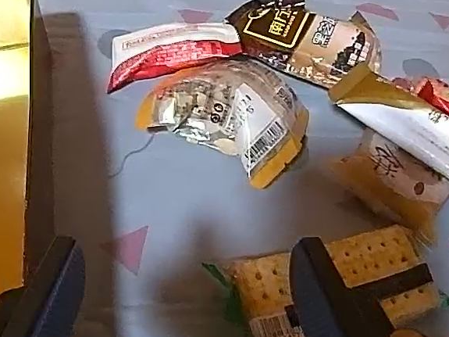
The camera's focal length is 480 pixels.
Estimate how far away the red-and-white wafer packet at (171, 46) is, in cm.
29.2
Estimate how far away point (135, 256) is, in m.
0.21
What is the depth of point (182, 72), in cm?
26.5
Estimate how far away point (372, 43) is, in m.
0.27
